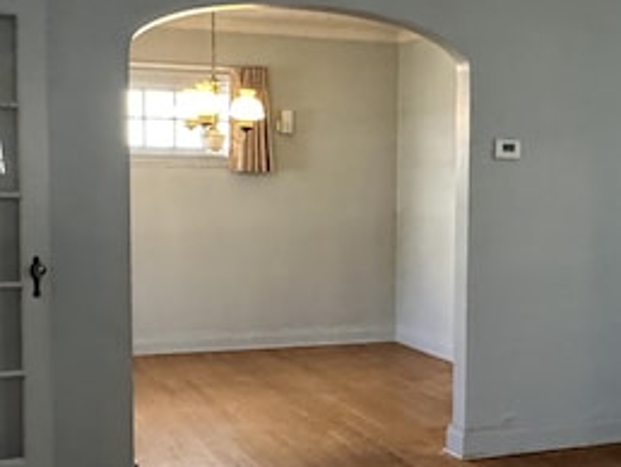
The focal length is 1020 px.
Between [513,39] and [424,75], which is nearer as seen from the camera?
[513,39]

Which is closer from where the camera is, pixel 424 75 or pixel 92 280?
pixel 92 280

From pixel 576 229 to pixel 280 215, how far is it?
3845 millimetres

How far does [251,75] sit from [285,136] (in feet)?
1.94

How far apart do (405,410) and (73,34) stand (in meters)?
3.08

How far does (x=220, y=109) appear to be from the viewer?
8.03m

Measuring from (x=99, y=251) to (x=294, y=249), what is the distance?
4289 millimetres

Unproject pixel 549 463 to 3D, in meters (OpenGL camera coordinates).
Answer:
(1.23, -1.18, -5.11)

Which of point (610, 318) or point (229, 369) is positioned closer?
point (610, 318)

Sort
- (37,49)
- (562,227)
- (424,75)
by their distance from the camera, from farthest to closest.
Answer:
(424,75)
(562,227)
(37,49)

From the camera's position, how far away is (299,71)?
29.0 feet

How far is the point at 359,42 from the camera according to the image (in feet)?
29.5

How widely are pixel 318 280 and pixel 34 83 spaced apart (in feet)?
15.6

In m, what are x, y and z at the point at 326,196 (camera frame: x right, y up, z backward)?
(0.15, 0.32, -8.98)

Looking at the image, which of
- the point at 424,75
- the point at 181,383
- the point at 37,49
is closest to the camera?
the point at 37,49

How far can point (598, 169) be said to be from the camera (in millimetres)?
5419

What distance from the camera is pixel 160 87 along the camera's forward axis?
859 cm

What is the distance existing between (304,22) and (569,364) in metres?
4.18

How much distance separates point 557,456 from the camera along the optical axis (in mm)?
5245

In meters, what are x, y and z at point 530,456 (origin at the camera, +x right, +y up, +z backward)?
(1.15, -1.17, -5.24)

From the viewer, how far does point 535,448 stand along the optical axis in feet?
17.5

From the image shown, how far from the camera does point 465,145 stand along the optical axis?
521cm

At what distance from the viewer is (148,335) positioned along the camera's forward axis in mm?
8603
